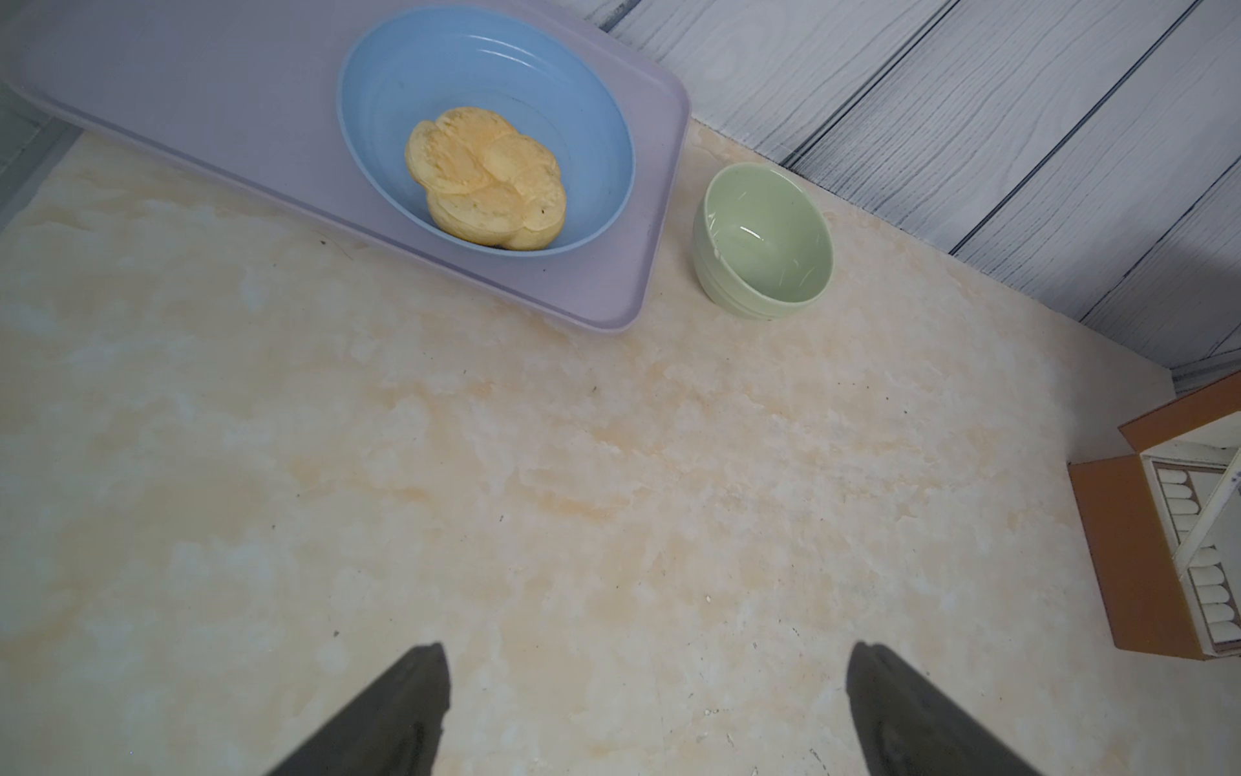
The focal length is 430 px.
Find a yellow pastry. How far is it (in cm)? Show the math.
Pixel: (485, 171)
Endpoints: (476, 243), (495, 113)
Apparent size = sqrt((495 - 476)**2 + (243 - 113)**2) = 131 px
Actual size ~ 8.6 cm
Distance = focal length * actual size / apparent size = 430 * 8.6 / 131 = 28.2 cm
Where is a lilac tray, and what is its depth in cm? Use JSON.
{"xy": [209, 82], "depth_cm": 26.4}
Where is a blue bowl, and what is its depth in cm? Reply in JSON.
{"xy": [437, 60], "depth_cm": 31.6}
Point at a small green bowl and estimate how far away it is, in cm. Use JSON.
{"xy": [760, 227], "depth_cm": 35.7}
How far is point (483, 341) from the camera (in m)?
0.288
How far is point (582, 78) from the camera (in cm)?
34.3
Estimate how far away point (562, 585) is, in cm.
26.6
